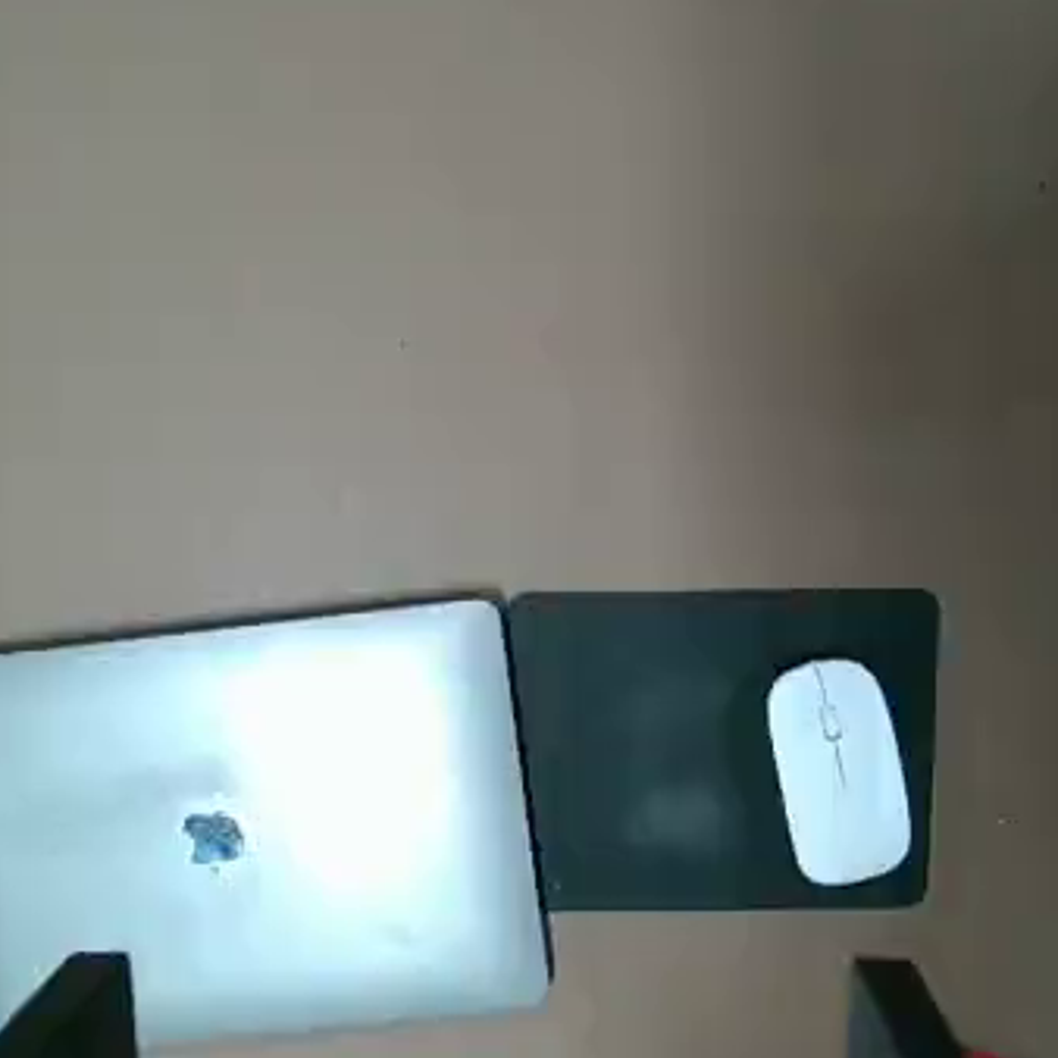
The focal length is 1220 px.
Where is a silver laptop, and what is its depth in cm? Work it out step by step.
Position in the image: (270, 812)
Edge pixels: (191, 634), (238, 1032)
Apparent size = sqrt((238 - 191)**2 + (1032 - 634)**2) = 401 px
Physical size ~ 20.7 cm
Distance from the camera = focal length * physical size / apparent size = 1220 * 20.7 / 401 = 63.0 cm
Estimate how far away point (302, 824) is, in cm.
59.5
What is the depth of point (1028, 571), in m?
0.582
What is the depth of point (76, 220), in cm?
55.5
